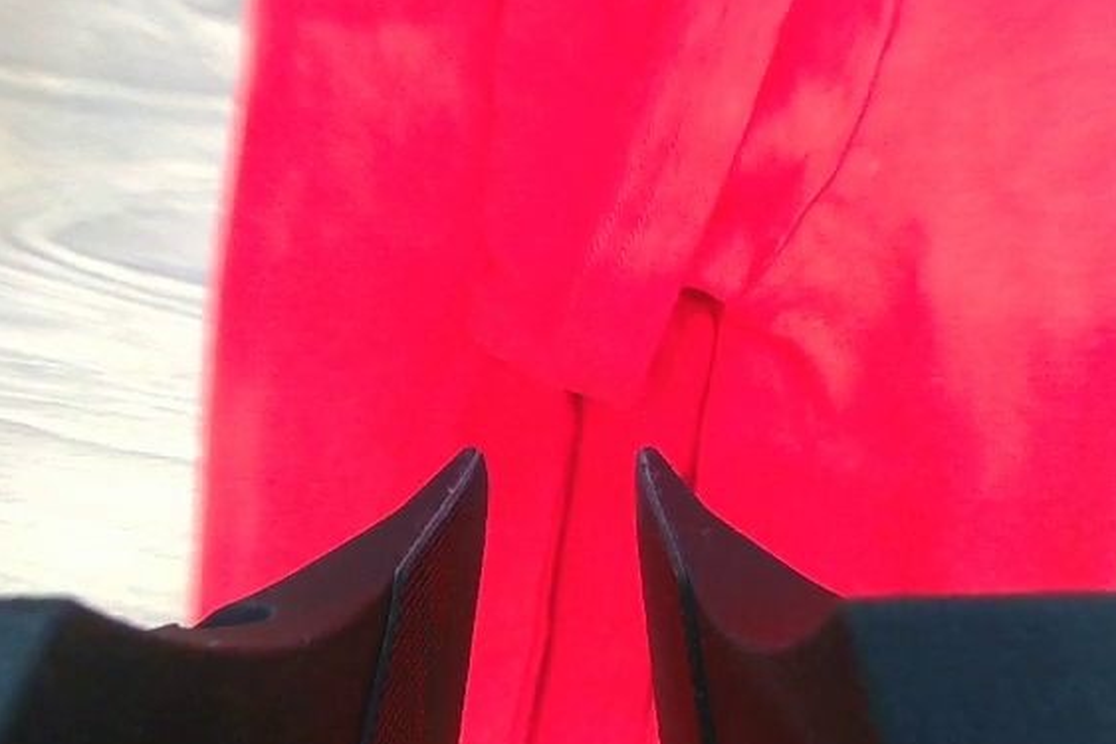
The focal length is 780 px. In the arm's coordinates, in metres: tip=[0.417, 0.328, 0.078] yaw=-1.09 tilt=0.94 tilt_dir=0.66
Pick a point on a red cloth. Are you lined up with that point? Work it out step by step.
Red cloth: pixel (756, 181)
Going straight down, the gripper lands at: (619, 448)
Gap right in the picture: about 0.037 m
Gap up in the picture: about 0.065 m
Picture right, in the arm's axes = (cos(yaw), sin(yaw)) = (cos(-1.09), sin(-1.09)) = (0.462, -0.887)
Picture up, in the arm's axes = (-sin(yaw), cos(yaw)) = (0.887, 0.462)
Move = gap right * picture right + gap up * picture up = 0.037 * (0.462, -0.887) + 0.065 * (0.887, 0.462) = (0.075, -0.003) m
Goal = tip + move = (0.417, 0.328) + (0.075, -0.003) = (0.492, 0.325) m
Length of the move = sqrt(0.075^2 + (-0.003)^2) = 0.075 m
Lined up (within 0.02 m)? 0.075 >= 0.02, so no
